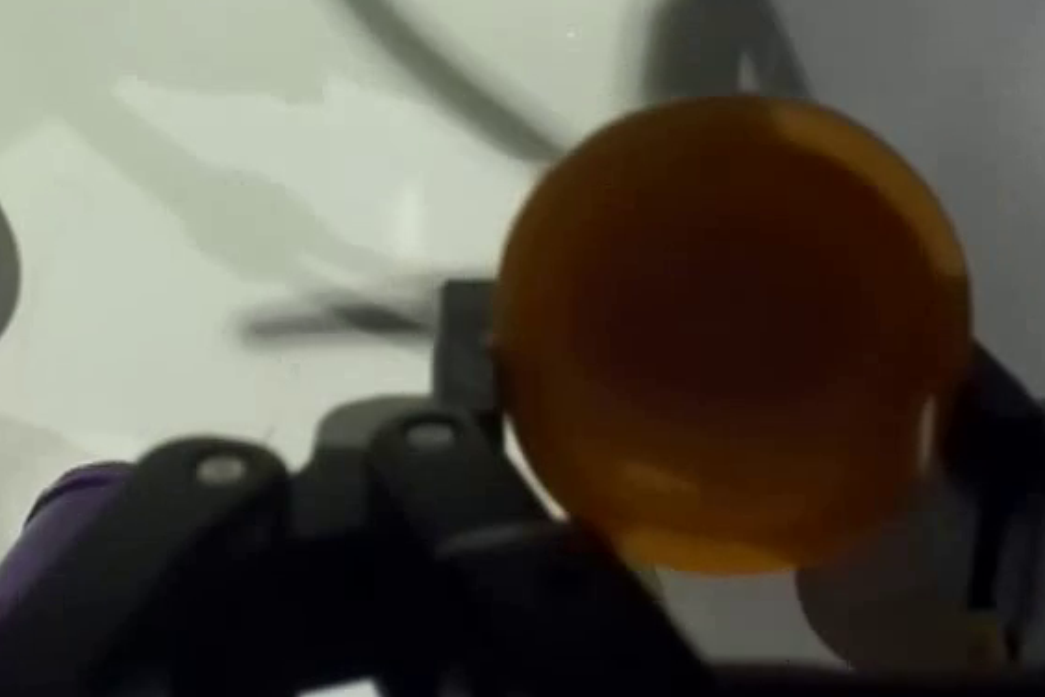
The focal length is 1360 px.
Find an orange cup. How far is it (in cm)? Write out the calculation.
Pixel: (730, 245)
Edges: (544, 172), (912, 486)
Span in pixels = √((912 − 544)² + (486 − 172)²) = 484 px
True span ≈ 5.1 cm
Distance = focal length × true span / span in pixels = 1360 × 5.1 / 484 = 14.3 cm
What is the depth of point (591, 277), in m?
0.15
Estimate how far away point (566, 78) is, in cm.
24.3
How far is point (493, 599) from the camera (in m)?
0.09
